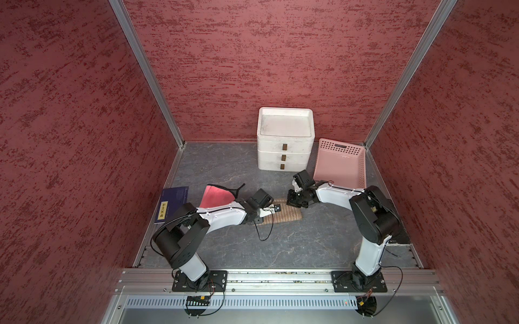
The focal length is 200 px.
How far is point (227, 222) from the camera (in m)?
0.58
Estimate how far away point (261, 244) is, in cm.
84.6
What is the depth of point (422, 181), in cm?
84.2
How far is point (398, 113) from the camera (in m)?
1.00
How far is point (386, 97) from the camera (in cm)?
102.7
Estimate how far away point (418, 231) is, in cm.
86.3
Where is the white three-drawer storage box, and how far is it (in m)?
(286, 136), 0.916 m
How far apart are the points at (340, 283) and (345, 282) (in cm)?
2.0
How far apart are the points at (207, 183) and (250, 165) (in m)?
0.26
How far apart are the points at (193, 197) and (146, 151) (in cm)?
30.9
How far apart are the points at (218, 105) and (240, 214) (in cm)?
67.5
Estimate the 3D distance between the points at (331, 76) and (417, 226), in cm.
78.4
